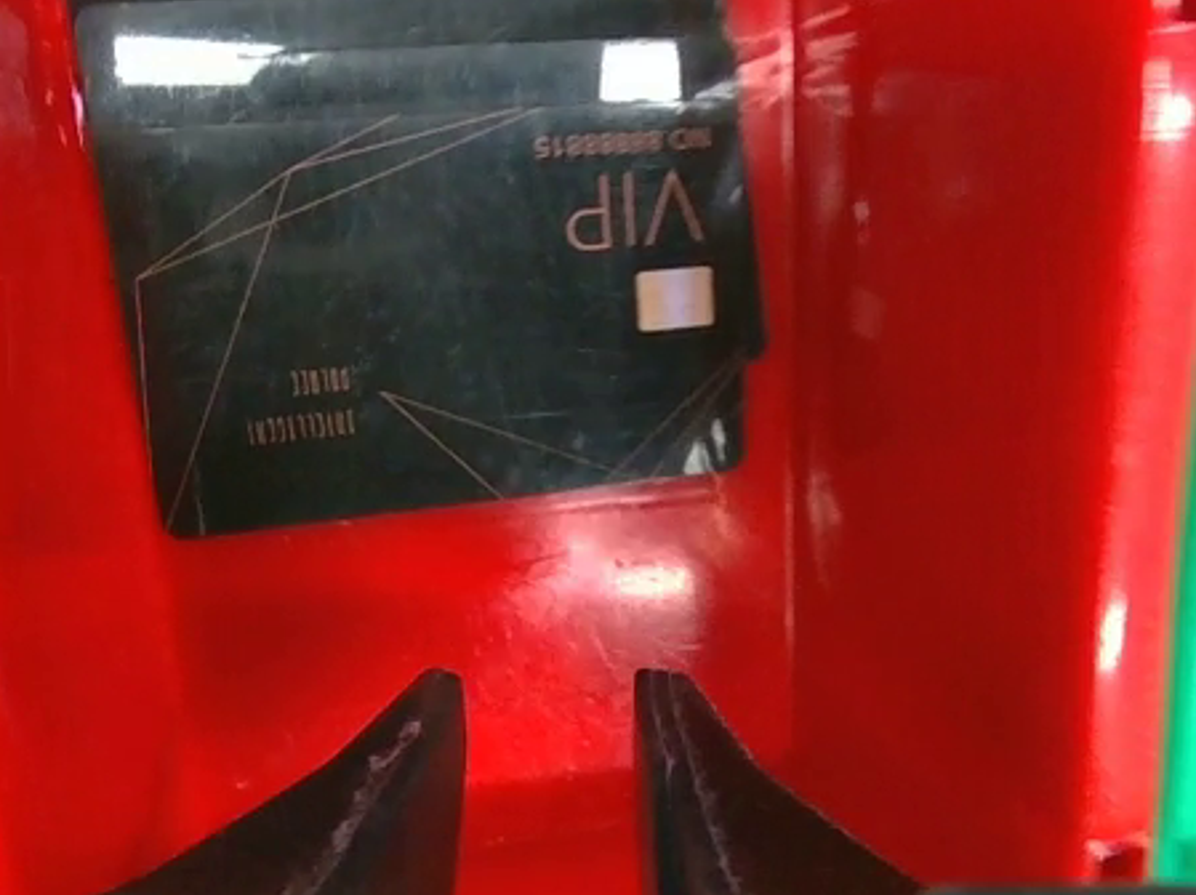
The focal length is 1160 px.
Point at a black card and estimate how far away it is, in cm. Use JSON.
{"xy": [414, 123], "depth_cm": 15.5}
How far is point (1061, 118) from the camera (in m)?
0.110
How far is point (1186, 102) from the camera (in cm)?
9.9
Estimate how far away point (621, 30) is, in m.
0.157
